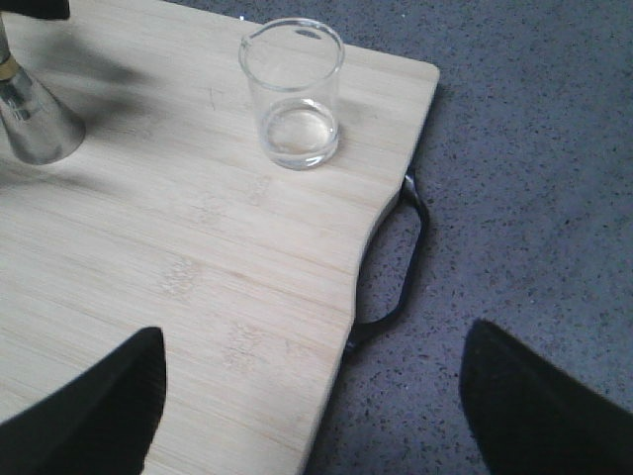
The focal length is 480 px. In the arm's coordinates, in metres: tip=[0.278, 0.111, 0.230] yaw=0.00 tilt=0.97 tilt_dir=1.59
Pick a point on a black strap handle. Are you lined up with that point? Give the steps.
Black strap handle: at (363, 332)
Spot straight below the gripper: (332, 449)
Error right in the picture ≈ 0.016 m
Error up in the picture ≈ 0.046 m
Picture right, in the arm's axes = (cos(yaw), sin(yaw)) = (cos(0.00), sin(0.00)) = (1.000, 0.000)
Picture up, in the arm's axes = (-sin(yaw), cos(yaw)) = (0.000, 1.000)
Move = error right · picture right + error up · picture up = 0.016 · (1.000, 0.000) + 0.046 · (0.000, 1.000) = (0.016, 0.046) m
Goal = tip + move = (0.278, 0.111) + (0.016, 0.046) = (0.294, 0.157) m
Length of the move = √(0.016² + 0.046²) = 0.049 m
Lined up (within 0.02 m)? 0.049 ≥ 0.02, so no
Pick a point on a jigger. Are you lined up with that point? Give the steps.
Jigger: at (45, 131)
Spot straight below the gripper: (332, 449)
Error right in the picture ≈ -0.146 m
Error up in the picture ≈ 0.154 m
Picture right, in the arm's axes = (cos(yaw), sin(yaw)) = (cos(0.00), sin(0.00)) = (1.000, 0.000)
Picture up, in the arm's axes = (-sin(yaw), cos(yaw)) = (0.000, 1.000)
Move = error right · picture right + error up · picture up = -0.146 · (1.000, 0.000) + 0.154 · (0.000, 1.000) = (-0.146, 0.154) m
Goal = tip + move = (0.278, 0.111) + (-0.146, 0.154) = (0.132, 0.265) m
Length of the move = √((-0.146)² + 0.154²) = 0.212 m
Lined up (within 0.02 m)? 0.212 ≥ 0.02, so no
